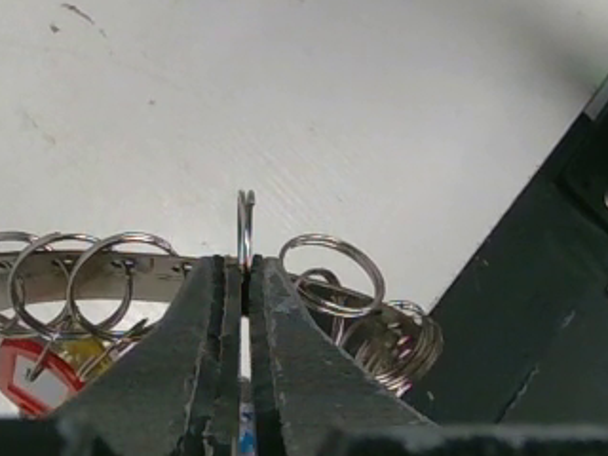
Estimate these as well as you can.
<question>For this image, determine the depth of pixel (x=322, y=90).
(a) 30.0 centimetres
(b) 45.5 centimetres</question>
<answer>b</answer>
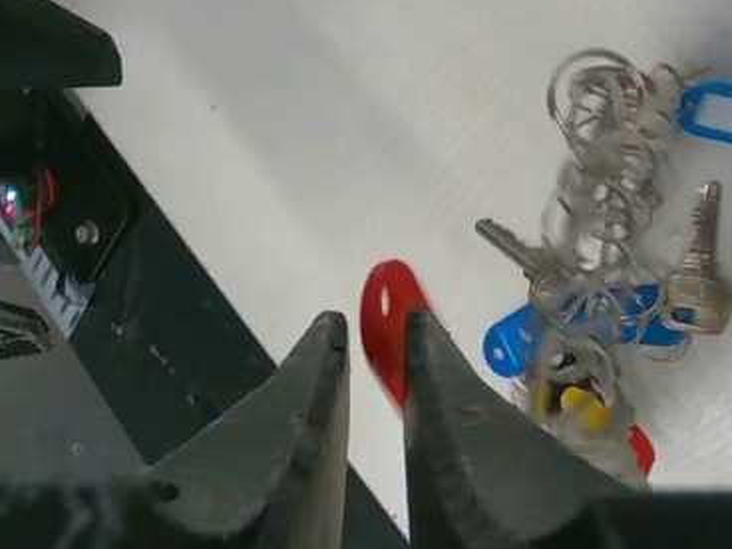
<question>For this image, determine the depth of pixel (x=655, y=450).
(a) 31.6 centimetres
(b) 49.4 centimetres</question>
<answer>a</answer>
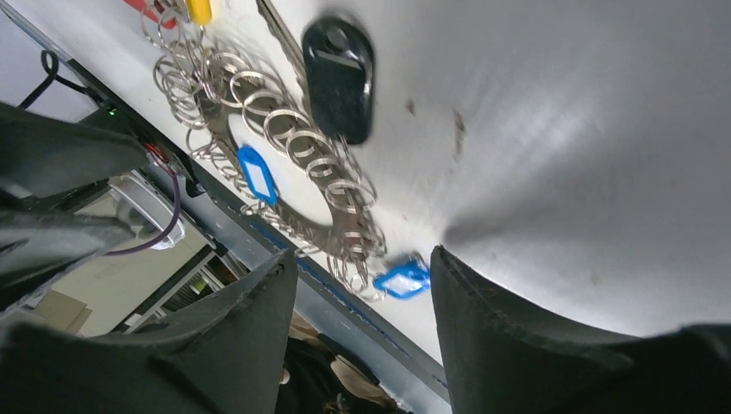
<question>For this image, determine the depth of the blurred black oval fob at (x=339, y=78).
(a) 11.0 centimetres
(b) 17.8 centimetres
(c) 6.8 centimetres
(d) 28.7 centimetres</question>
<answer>a</answer>
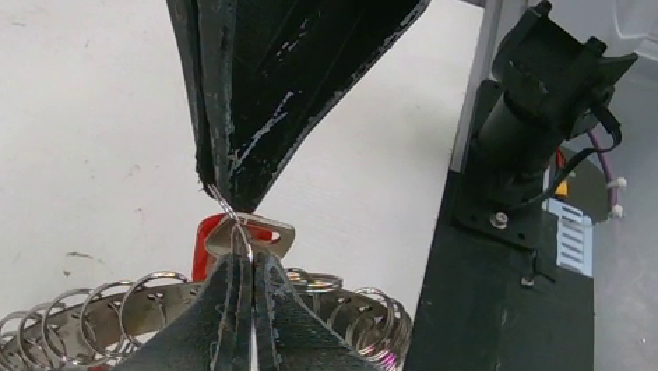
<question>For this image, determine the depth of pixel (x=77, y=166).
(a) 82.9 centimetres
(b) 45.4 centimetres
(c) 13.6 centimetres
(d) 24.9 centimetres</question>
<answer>b</answer>
